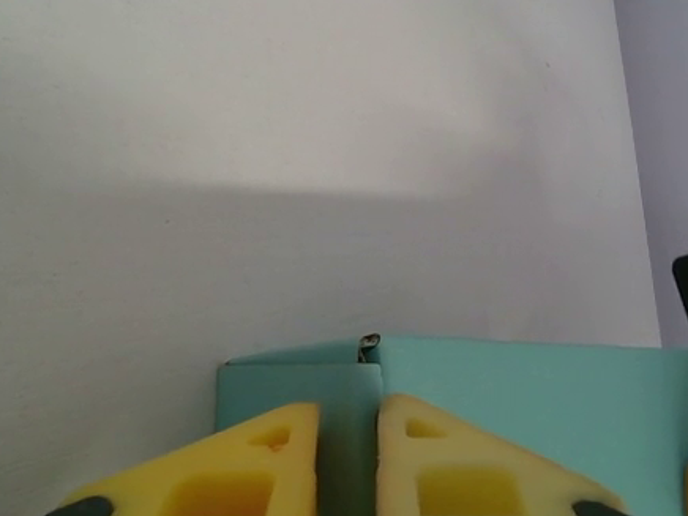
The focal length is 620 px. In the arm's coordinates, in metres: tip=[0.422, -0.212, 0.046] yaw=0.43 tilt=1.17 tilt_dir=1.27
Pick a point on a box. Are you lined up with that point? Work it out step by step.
Box: pixel (624, 417)
Going straight down, the gripper lands at: (193, 427)
Offset right in the picture ≈ 0.089 m
Offset up in the picture ≈ 0.000 m
Picture right, in the arm's axes = (cos(yaw), sin(yaw)) = (cos(0.43), sin(0.43)) = (0.909, 0.417)
Picture up, in the arm's axes = (-sin(yaw), cos(yaw)) = (-0.417, 0.909)
Move = offset right × picture right + offset up × picture up = 0.089 × (0.909, 0.417) + 0.000 × (-0.417, 0.909) = (0.081, 0.037) m
Goal = tip + move = (0.422, -0.212) + (0.081, 0.037) = (0.503, -0.175) m
Length of the move = √(0.081² + 0.037²) = 0.089 m
Lined up (within 0.02 m)? 0.089 ≥ 0.02, so no
